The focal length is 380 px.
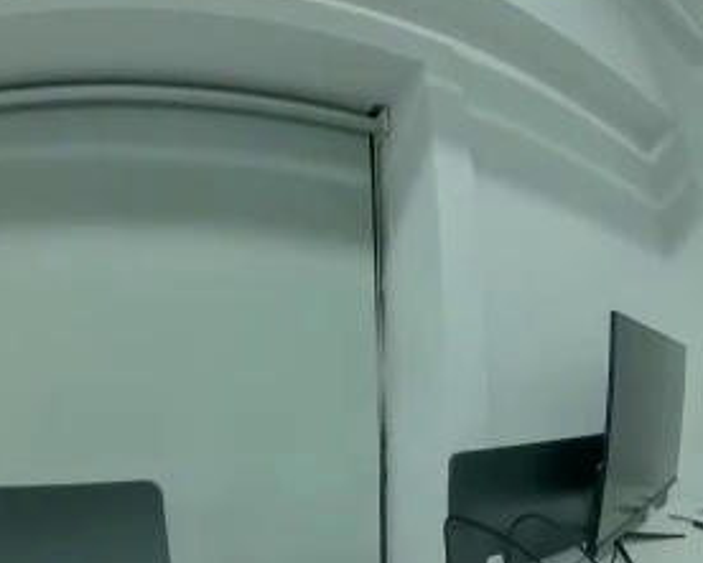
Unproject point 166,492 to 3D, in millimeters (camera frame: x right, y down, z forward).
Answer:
(-354, 374, 596)

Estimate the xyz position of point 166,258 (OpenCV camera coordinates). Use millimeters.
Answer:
(-351, -57, 720)

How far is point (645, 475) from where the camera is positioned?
548 millimetres

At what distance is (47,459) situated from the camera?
0.535 meters

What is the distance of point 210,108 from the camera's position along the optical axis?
2.726 feet

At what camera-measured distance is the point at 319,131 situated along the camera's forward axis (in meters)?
0.919

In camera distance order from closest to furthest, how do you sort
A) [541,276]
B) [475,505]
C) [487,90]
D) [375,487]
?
[475,505]
[375,487]
[541,276]
[487,90]

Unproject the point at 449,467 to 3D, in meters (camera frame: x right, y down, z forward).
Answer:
(0.157, 0.283, 0.536)

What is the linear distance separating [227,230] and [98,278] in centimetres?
26.6

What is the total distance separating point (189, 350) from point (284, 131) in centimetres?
52.4

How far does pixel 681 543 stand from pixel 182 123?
142.0 cm

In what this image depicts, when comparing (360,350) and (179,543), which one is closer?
(179,543)

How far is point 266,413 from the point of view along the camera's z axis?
709 millimetres

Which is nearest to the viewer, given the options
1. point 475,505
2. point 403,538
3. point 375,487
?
point 475,505

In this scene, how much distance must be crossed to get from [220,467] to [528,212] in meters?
0.850

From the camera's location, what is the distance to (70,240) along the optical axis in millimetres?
661

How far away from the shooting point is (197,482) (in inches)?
24.50

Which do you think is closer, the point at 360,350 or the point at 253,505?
the point at 253,505

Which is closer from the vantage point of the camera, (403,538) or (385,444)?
(403,538)

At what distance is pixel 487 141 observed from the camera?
2.808 ft

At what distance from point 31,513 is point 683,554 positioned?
114.1cm

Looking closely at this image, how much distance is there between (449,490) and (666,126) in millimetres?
1452

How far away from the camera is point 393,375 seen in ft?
2.603
